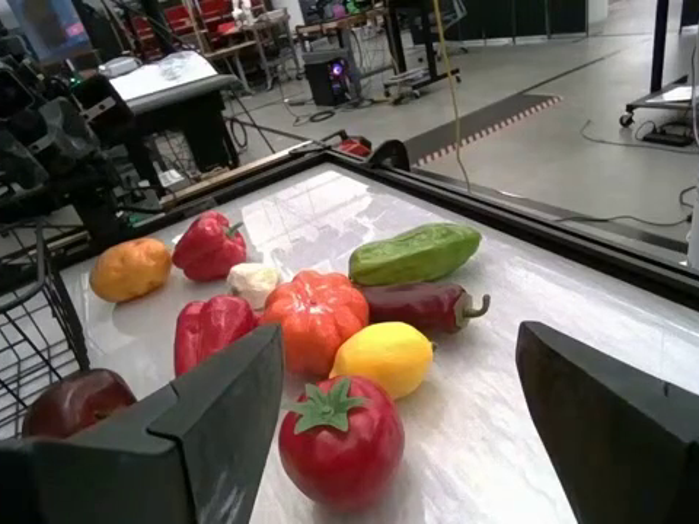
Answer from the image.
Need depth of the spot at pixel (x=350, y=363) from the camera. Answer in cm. approximately 31.4 cm
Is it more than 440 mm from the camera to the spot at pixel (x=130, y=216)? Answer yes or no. yes
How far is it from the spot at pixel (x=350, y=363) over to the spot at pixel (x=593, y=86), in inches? approximately 177.0 in
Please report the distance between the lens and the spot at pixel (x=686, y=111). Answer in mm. approximately 2848 mm
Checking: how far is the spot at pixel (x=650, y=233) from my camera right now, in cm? approximately 202.6 cm
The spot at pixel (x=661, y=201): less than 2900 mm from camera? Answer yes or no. yes
